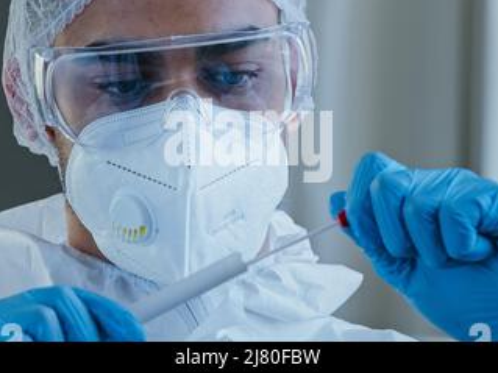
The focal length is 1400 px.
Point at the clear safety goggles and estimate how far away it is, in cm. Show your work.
Position in the image: (172, 71)
Edge pixels: (38, 86), (313, 64)
Size in the image = √((313 - 38)² + (86 - 64)²) = 276 px
Actual size ≈ 16.6 cm
Depth = focal length × actual size / size in the image = 1400 × 16.6 / 276 = 84.2 cm
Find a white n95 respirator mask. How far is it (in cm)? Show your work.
Position in the image: (177, 184)
Edge pixels: (67, 198), (288, 170)
Size in the image = √((288 - 67)² + (198 - 170)²) = 223 px
Actual size ≈ 13.1 cm
Depth = focal length × actual size / size in the image = 1400 × 13.1 / 223 = 82.2 cm
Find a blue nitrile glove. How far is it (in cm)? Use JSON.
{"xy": [459, 252], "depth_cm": 75.1}
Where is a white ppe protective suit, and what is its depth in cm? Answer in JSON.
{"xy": [206, 317], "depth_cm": 86.7}
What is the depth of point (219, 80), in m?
0.845
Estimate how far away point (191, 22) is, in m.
0.839
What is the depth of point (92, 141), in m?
0.840
